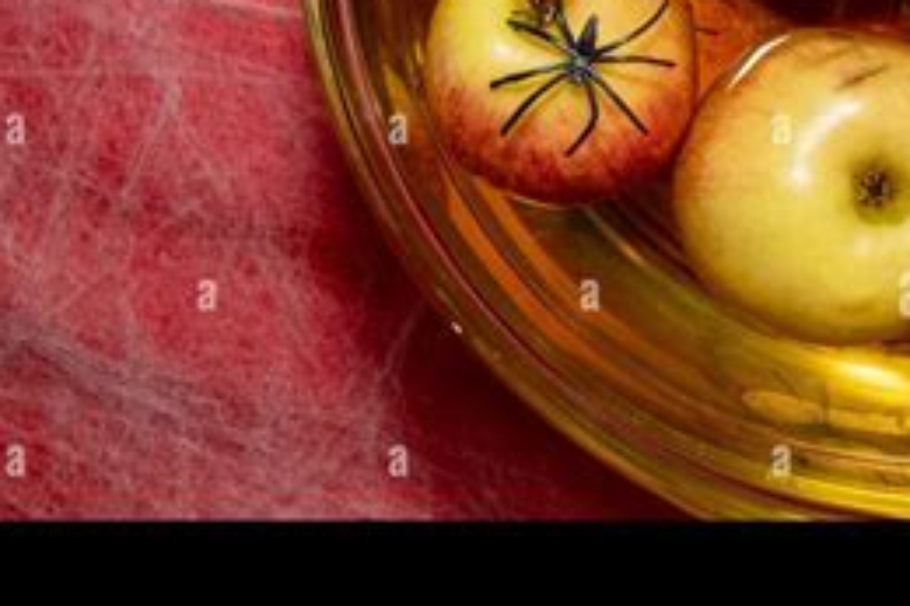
* **the black plastic spider at pixel [575, 57] physical width:** 4.2 centimeters
* **the apple at pixel [834, 183] depth from viewpoint:** 70.1 centimeters
* **the apple at pixel [834, 183] → the black plastic spider at pixel [575, 57] length:** 6.9 centimeters
